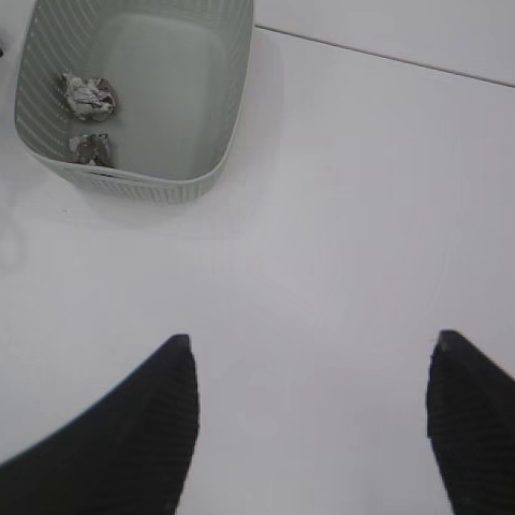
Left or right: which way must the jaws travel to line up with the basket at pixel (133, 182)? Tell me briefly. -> Left, that's it.
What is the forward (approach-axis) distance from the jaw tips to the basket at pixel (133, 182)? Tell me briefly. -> I'd say 263 millimetres.
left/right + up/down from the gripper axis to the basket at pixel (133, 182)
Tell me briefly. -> Shift 122 millimetres left and 48 millimetres down.
